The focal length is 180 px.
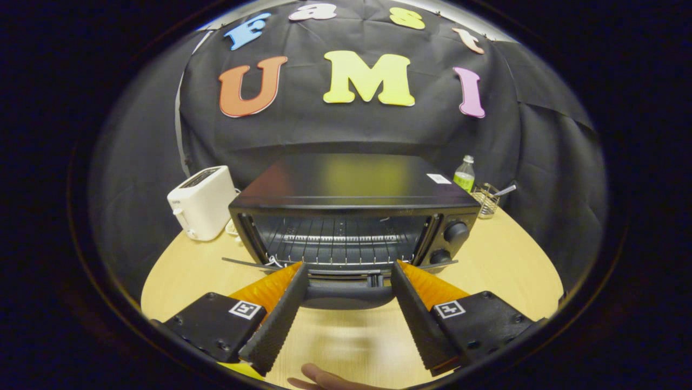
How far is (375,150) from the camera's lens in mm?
620

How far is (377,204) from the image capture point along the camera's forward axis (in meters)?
0.19

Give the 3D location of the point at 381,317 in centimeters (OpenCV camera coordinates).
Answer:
(5.0, 21.0, 22.1)

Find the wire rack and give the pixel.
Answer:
(338, 244)

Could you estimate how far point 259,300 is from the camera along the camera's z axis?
79 millimetres

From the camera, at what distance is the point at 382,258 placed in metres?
0.29

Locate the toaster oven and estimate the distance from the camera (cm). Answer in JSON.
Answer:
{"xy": [351, 216], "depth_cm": 18.9}

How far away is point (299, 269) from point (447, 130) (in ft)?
2.47

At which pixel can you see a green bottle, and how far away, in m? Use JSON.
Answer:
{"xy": [464, 174], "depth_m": 0.395}

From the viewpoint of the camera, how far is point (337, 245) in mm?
322

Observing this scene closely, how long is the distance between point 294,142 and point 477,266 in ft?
2.30

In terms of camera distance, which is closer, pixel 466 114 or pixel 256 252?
pixel 256 252

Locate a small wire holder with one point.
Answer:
(485, 199)

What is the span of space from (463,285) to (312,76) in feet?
2.79

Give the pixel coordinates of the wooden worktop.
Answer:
(508, 271)

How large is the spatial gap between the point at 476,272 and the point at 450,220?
0.22 meters

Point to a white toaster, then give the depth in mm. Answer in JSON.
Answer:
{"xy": [203, 203], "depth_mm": 317}

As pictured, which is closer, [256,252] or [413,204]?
[413,204]

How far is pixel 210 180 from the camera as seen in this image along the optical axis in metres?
0.34

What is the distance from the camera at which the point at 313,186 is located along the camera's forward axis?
0.22m

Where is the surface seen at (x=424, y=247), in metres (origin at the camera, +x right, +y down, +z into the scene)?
(0.104, 0.073, 0.228)

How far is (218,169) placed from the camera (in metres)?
0.40

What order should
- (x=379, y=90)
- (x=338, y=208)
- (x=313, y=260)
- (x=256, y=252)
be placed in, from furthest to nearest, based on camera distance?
(x=379, y=90), (x=313, y=260), (x=256, y=252), (x=338, y=208)
